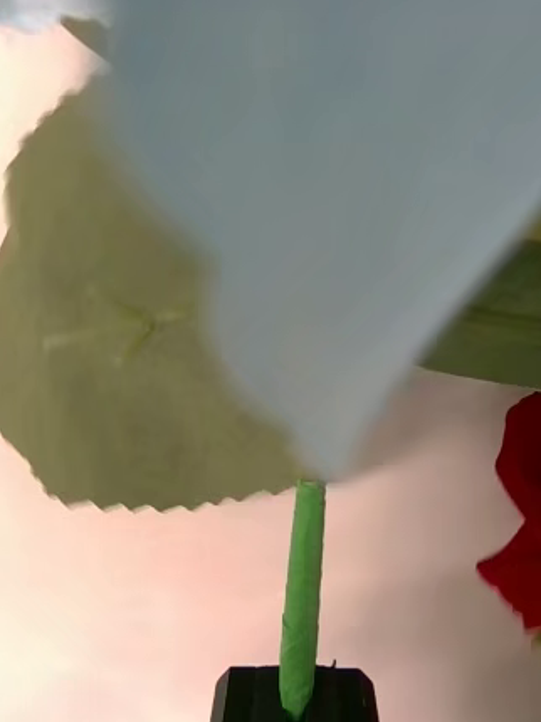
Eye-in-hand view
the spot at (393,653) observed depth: 0.17 m
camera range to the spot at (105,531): 0.17 m
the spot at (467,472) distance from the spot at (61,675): 0.12 m
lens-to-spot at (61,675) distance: 0.18 m
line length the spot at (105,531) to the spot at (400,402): 0.08 m
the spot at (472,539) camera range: 0.16 m
